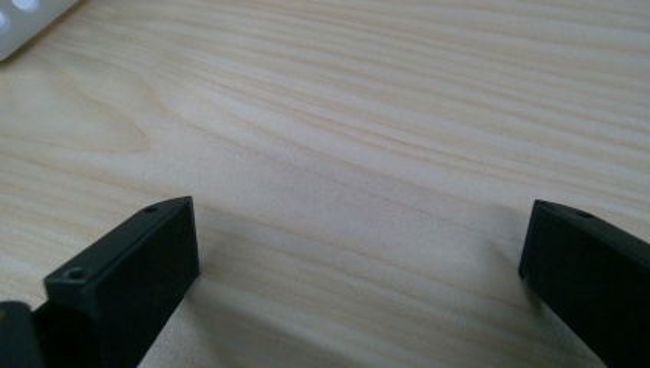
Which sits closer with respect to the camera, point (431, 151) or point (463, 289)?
point (463, 289)

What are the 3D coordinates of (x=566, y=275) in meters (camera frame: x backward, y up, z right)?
(-0.074, -0.021, 0.054)

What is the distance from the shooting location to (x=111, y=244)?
6.1 cm

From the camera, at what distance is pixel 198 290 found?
4.01 inches

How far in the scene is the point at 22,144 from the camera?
0.430ft

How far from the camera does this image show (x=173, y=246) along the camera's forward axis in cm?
7.5

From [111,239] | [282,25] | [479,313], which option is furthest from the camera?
[282,25]

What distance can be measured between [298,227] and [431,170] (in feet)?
0.170

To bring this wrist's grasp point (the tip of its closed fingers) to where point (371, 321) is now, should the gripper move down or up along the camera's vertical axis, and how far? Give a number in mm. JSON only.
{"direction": "down", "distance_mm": 35}

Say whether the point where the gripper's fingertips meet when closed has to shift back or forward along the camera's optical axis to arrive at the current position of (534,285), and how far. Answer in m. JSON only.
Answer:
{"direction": "back", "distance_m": 0.022}

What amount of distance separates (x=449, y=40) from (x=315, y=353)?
13.4 cm

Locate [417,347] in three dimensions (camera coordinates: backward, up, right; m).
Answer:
(-0.096, -0.047, 0.027)

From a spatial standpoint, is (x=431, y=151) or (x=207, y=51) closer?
(x=431, y=151)

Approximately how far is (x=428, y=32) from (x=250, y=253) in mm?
120

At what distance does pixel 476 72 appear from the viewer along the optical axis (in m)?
0.137

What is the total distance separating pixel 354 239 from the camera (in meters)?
0.110

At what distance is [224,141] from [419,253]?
8.1 centimetres

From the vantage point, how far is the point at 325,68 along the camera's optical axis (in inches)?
5.48

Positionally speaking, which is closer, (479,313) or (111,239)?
(111,239)

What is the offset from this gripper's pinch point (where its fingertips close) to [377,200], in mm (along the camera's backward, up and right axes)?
(-3, 1, 10)

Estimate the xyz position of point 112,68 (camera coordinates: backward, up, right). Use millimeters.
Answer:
(-147, 51, -94)

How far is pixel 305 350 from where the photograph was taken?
0.096 meters

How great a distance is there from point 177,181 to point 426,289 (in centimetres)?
9.3

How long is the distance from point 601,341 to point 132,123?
0.520 ft

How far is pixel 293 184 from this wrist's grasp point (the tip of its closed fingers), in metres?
0.022

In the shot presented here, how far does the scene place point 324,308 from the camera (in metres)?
0.101

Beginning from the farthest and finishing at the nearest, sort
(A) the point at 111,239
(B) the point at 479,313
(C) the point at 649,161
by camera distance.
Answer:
(C) the point at 649,161
(B) the point at 479,313
(A) the point at 111,239
